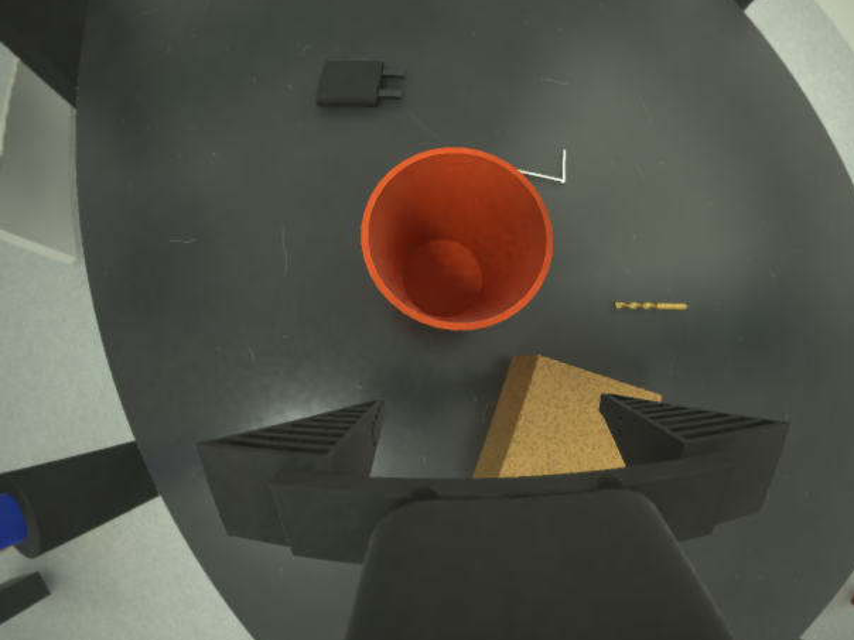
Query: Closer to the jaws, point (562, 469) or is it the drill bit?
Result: Weighing point (562, 469) against the drill bit, the one closer to the hand is point (562, 469).
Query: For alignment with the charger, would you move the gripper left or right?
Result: Horizontally, the charger is offset from the gripper to the left.
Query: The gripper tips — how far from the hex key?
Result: The distance separating the hex key from the fingertips is 8.2 inches.
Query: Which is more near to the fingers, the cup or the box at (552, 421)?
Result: Of the cup and the box, the fingers are closer to the box.
